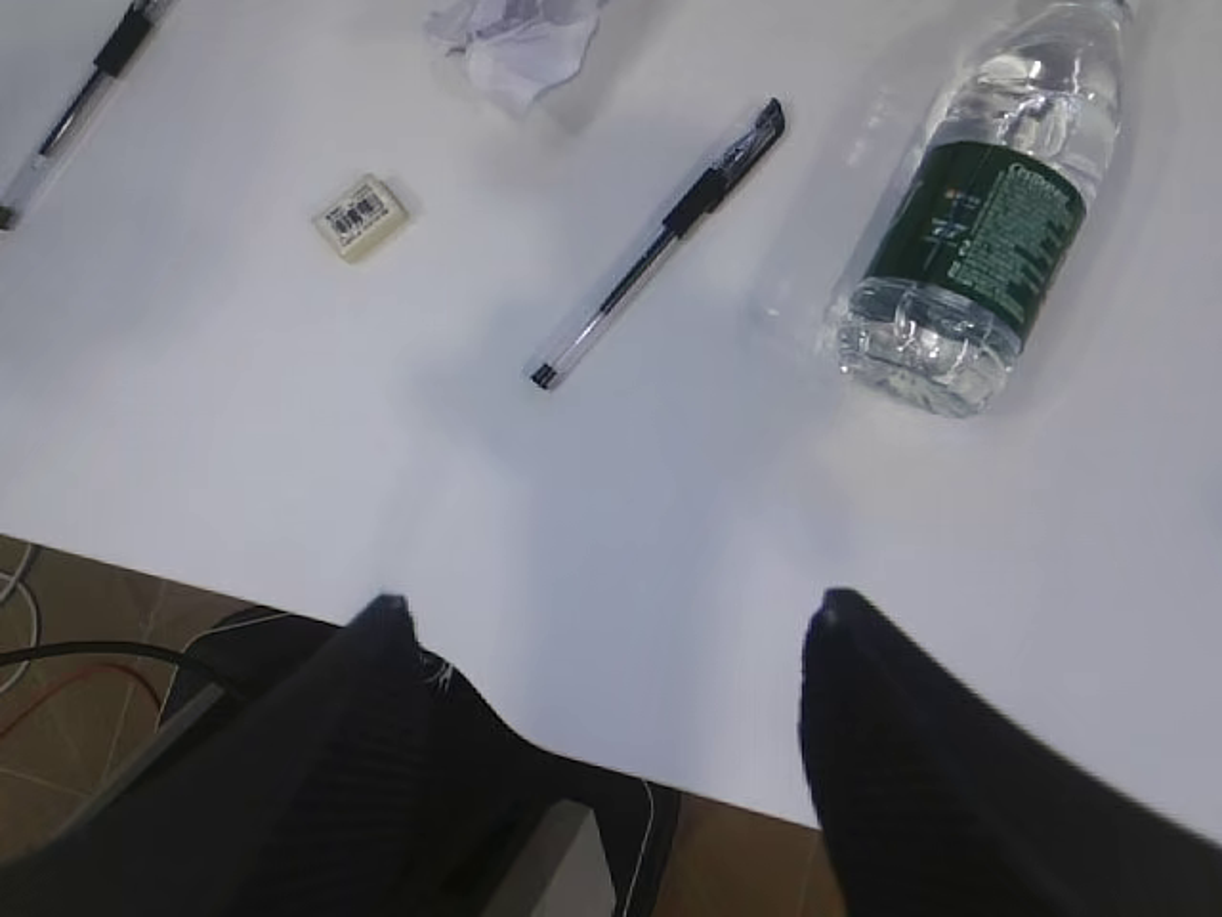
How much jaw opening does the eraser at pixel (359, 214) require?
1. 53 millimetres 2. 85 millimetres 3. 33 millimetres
3
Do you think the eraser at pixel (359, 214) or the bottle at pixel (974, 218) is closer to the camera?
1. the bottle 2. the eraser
1
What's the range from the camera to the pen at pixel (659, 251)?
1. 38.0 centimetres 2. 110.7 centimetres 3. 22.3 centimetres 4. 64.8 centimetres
1
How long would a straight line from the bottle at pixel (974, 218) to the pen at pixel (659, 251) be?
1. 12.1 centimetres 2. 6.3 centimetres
1
